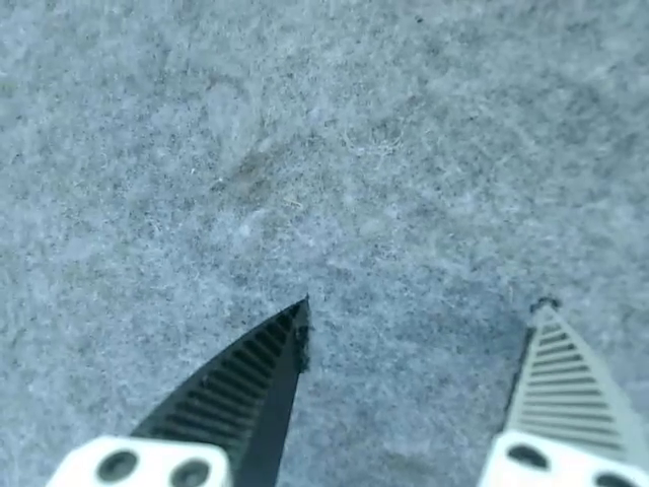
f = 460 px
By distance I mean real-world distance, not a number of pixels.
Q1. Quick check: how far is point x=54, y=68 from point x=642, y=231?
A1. 19.9 centimeters

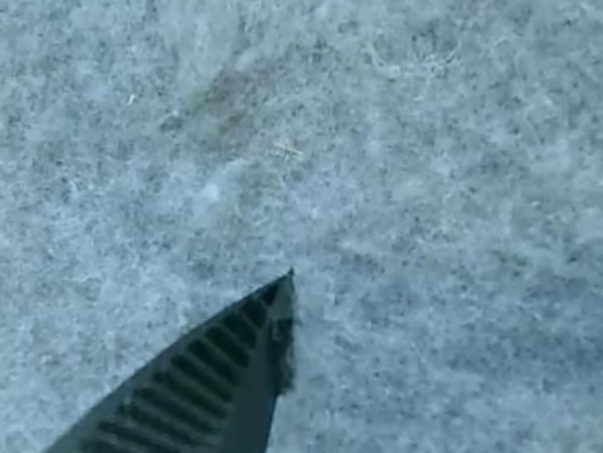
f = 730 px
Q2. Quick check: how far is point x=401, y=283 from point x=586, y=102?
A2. 4.5 centimeters

